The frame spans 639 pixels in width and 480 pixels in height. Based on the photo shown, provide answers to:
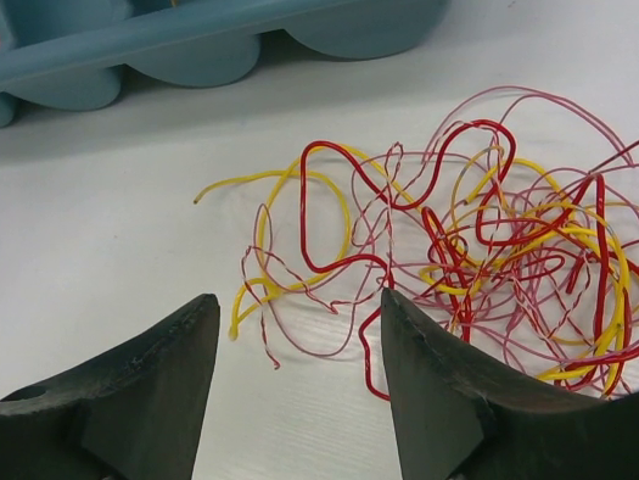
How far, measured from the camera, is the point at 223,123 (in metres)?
0.348

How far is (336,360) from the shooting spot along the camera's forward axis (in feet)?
0.870

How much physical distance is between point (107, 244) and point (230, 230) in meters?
0.104

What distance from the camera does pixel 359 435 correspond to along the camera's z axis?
0.249 m

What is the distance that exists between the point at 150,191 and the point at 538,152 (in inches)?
10.27

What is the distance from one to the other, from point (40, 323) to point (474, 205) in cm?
31.4

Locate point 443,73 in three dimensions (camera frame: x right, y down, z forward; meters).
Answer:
(0.077, -0.103, 0.298)

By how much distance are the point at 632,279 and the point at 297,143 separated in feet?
0.673

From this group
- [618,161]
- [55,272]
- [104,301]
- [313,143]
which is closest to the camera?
[618,161]

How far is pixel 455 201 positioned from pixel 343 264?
2.86 inches

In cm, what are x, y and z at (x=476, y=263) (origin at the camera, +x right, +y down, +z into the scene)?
(8.2, 1.2, 25.2)

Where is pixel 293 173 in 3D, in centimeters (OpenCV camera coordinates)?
(-1.7, -4.3, 31.3)

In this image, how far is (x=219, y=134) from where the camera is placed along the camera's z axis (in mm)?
347

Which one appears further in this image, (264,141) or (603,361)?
(264,141)

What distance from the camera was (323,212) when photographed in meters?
0.297

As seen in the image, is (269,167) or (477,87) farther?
(269,167)

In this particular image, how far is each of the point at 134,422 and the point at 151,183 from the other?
11.78 inches

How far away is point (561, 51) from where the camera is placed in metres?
0.275

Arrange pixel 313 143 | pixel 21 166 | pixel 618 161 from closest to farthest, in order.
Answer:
1. pixel 618 161
2. pixel 313 143
3. pixel 21 166

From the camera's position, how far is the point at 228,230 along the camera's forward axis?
0.318m

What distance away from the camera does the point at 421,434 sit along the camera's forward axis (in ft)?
0.311

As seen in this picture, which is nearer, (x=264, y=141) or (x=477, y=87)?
(x=477, y=87)

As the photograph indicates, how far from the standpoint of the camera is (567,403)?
0.067m
